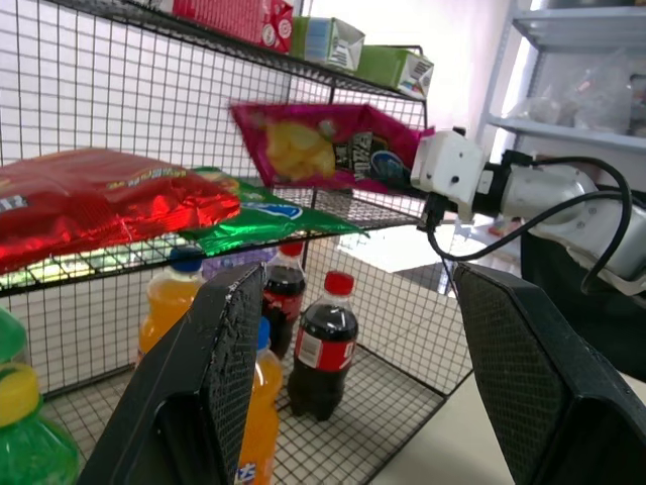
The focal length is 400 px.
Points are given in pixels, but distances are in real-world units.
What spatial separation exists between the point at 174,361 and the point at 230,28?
30.3 centimetres

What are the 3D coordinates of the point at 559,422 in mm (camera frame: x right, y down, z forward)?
(36, 28, 60)

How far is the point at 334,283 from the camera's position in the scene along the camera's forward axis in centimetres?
37.1

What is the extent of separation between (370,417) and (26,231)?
0.356 meters

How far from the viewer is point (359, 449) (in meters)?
0.370

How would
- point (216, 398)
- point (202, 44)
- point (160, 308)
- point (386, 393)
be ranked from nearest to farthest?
point (216, 398), point (160, 308), point (202, 44), point (386, 393)

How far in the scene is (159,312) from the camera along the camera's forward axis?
0.279 m

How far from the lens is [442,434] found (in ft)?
1.319

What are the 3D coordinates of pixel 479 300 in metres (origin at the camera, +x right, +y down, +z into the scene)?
(0.036, 0.013, 0.091)

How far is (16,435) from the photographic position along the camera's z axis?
188mm

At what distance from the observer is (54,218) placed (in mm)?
162

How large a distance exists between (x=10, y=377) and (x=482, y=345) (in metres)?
0.215

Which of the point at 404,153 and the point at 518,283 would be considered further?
the point at 404,153

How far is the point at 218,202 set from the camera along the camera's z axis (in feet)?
0.684

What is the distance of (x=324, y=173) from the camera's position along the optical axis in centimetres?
39.0

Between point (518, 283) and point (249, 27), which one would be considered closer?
point (518, 283)

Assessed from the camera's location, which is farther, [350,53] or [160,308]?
[350,53]

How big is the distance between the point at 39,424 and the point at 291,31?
0.342 metres

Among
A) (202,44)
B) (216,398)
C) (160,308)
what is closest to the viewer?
(216,398)

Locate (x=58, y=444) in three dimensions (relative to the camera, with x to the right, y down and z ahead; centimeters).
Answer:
(-14.0, 10.6, 20.7)

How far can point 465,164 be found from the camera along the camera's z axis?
318 mm

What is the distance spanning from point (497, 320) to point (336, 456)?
32.9 centimetres

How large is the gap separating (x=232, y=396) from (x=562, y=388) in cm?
5.4
